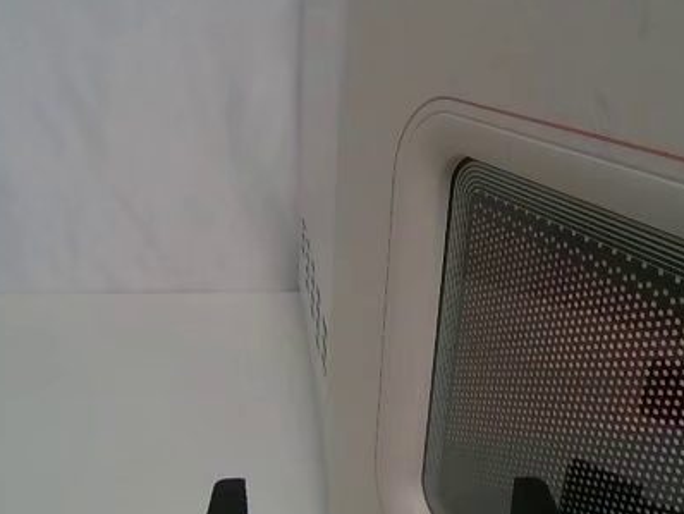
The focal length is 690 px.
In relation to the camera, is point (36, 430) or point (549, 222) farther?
point (36, 430)

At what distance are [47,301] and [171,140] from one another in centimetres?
16.0

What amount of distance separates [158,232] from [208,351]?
123mm

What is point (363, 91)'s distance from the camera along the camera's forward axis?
0.228m

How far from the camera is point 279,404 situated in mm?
418

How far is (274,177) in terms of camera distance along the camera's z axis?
53.5 cm

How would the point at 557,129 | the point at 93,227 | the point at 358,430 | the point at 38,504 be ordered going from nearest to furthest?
1. the point at 557,129
2. the point at 358,430
3. the point at 38,504
4. the point at 93,227

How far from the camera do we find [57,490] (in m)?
0.337

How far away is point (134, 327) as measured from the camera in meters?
0.496

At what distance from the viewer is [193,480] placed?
1.145 feet

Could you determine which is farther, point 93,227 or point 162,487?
point 93,227

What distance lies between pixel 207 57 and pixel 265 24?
48 mm

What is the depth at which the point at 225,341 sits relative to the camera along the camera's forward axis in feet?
1.592

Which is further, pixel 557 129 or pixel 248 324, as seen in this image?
pixel 248 324

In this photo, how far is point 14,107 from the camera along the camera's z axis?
49.1cm

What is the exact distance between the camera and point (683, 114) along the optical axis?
0.408ft

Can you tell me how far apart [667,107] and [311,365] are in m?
0.344

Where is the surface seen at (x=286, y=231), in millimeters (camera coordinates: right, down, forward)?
(-45, -21, 554)

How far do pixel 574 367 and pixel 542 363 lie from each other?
12mm

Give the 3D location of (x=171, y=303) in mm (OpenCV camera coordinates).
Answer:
(-134, 37, 536)

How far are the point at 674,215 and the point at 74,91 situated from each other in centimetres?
45.8

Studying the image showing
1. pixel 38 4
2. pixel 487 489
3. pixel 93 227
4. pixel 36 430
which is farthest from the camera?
pixel 93 227

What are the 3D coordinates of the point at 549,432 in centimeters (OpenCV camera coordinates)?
(5.5, 4.6, 17.9)
